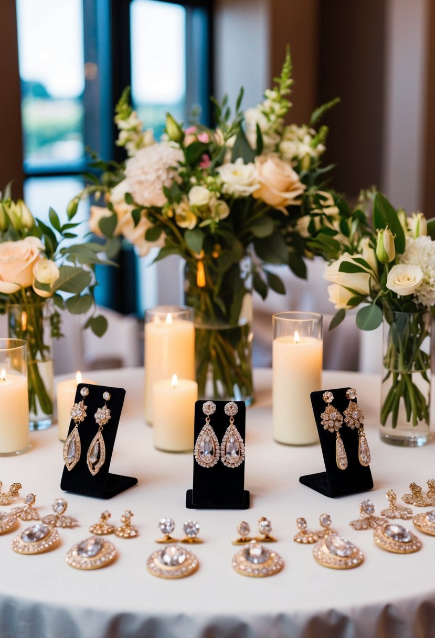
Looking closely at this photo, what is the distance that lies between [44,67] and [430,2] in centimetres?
227

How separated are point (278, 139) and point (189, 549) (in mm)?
912

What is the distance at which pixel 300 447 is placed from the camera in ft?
4.20

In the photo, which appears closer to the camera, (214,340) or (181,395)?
(181,395)

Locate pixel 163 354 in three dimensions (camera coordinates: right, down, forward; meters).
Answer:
(-0.10, 0.07, 1.37)

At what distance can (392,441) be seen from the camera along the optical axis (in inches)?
50.4

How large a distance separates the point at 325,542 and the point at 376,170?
4.26m

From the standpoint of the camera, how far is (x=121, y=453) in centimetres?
126

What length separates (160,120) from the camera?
450 centimetres

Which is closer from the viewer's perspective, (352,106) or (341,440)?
(341,440)

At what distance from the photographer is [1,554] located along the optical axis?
89cm

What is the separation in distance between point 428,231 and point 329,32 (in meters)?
4.03

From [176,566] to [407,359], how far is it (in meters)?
0.60

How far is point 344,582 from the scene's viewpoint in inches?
32.0

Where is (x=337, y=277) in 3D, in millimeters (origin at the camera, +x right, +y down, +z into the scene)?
(207, -72, 1229)

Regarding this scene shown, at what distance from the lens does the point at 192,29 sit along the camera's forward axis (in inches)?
183

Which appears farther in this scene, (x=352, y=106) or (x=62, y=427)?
(x=352, y=106)

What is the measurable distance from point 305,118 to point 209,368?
3.78 meters

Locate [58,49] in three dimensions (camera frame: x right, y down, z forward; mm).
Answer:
(-872, -1480, 3916)

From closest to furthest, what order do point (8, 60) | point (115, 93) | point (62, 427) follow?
point (62, 427), point (8, 60), point (115, 93)

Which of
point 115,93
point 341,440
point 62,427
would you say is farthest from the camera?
point 115,93

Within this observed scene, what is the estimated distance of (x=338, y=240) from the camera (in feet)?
4.52

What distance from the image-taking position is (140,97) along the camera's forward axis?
4.35 metres
